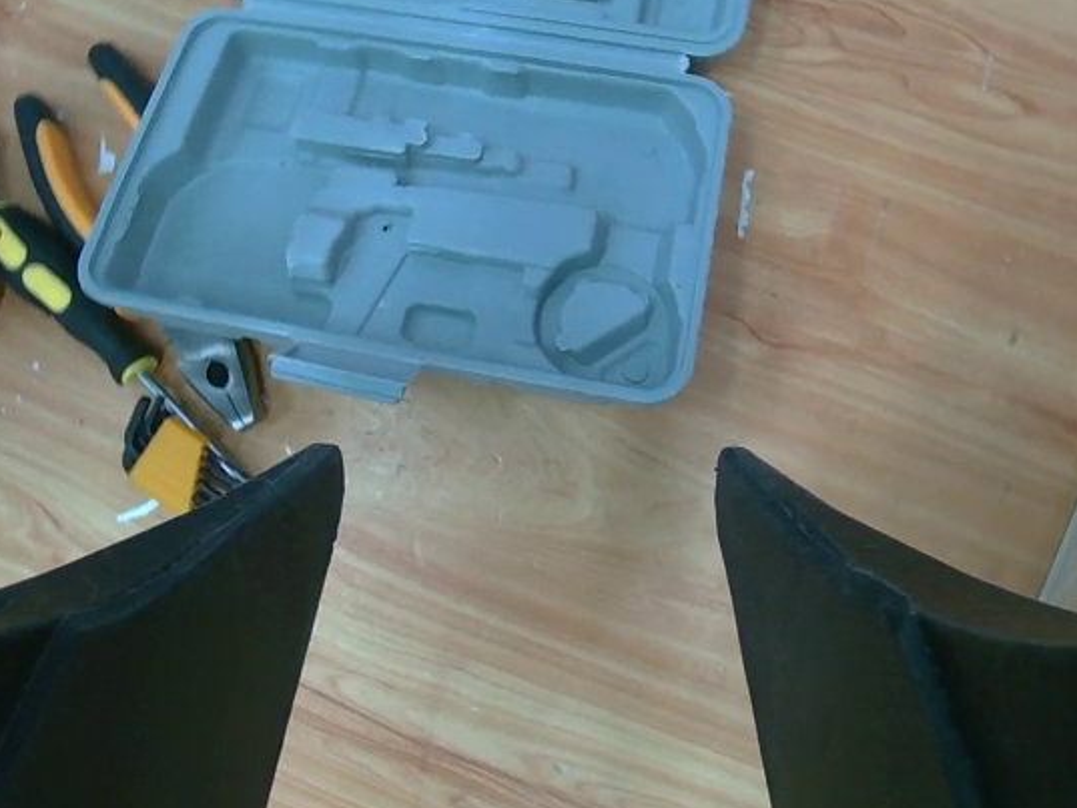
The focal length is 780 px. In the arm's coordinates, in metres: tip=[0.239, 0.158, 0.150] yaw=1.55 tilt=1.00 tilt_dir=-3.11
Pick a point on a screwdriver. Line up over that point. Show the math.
Screwdriver: at (25, 245)
Going straight down, the gripper lands at: (568, 467)
Gap right in the image ≈ -0.198 m
Gap up in the image ≈ 0.079 m
Image right, in the arm's axes = (cos(yaw), sin(yaw)) = (cos(1.55), sin(1.55)) = (0.021, 1.000)
Image up, in the arm's axes = (-sin(yaw), cos(yaw)) = (-1.000, 0.021)
Move = gap right × image right + gap up × image up = -0.198 × (0.021, 1.000) + 0.079 × (-1.000, 0.021) = (-0.083, -0.196) m
Target = tip + move = (0.239, 0.158) + (-0.083, -0.196) = (0.156, -0.038) m
Distance to move = √((-0.083)² + (-0.196)²) = 0.213 m
Lined up to begin with (within 0.02 m)? 0.213 ≥ 0.02, so no
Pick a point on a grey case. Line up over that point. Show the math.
Grey case: at (438, 155)
Going straight down, the gripper lands at: (568, 467)
Gap right in the image ≈ -0.044 m
Gap up in the image ≈ 0.108 m
Image right, in the arm's axes = (cos(yaw), sin(yaw)) = (cos(1.55), sin(1.55)) = (0.021, 1.000)
Image up, in the arm's axes = (-sin(yaw), cos(yaw)) = (-1.000, 0.021)
Move = gap right × image right + gap up × image up = -0.044 × (0.021, 1.000) + 0.108 × (-1.000, 0.021) = (-0.109, -0.042) m
Target = tip + move = (0.239, 0.158) + (-0.109, -0.042) = (0.130, 0.116) m
Distance to move = √((-0.109)² + (-0.042)²) = 0.117 m
Lined up to begin with (within 0.02 m)? 0.117 ≥ 0.02, so no
